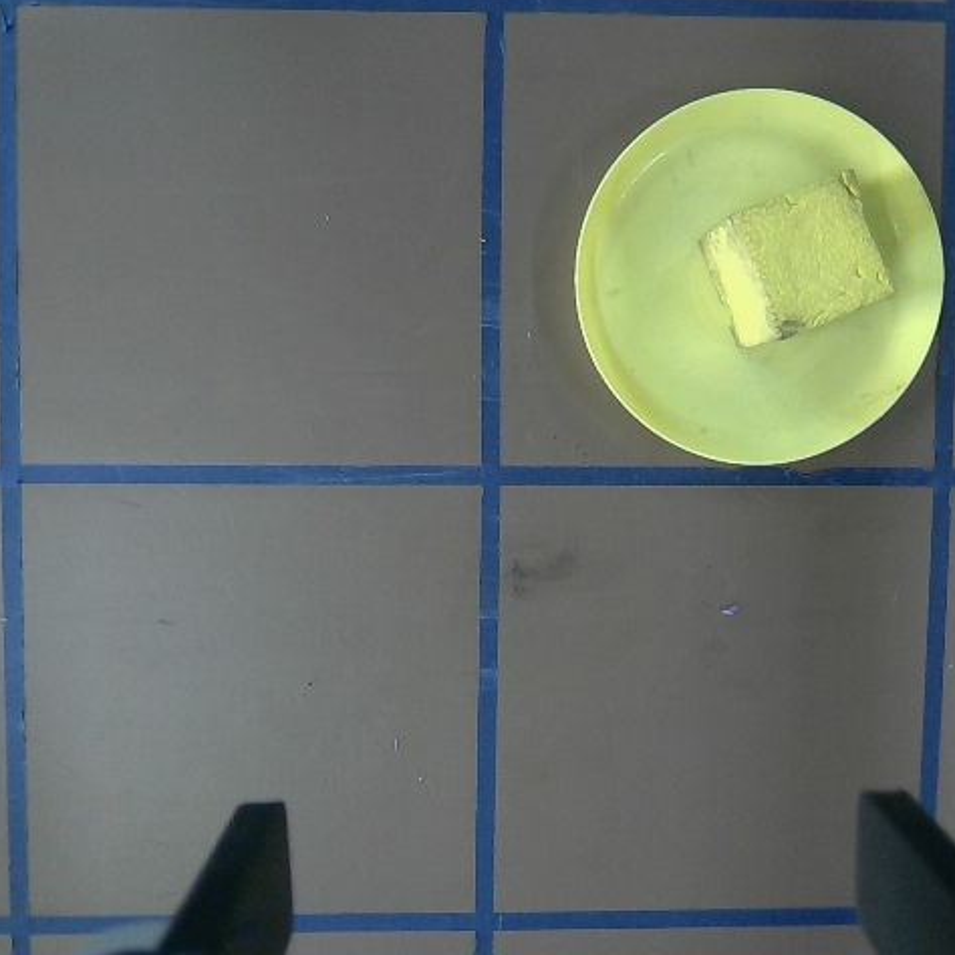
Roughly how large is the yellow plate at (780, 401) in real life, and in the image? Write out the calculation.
Actual span ≈ 18.4 cm
Edge pixels: (758, 89), (758, 464)
Span in pixels = 464 - 89 = 375 px
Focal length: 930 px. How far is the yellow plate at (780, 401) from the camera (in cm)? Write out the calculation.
Distance from the camera = focal length × actual span / span in pixels = 930 × 18.4 / 375 = 45.6 cm
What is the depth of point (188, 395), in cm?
47.1
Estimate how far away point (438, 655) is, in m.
0.485
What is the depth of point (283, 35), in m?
0.460
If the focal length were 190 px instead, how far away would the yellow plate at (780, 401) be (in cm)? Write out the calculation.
Distance from the camera = focal length × actual span / span in pixels = 190 × 18.4 / 375 = 9.3 cm
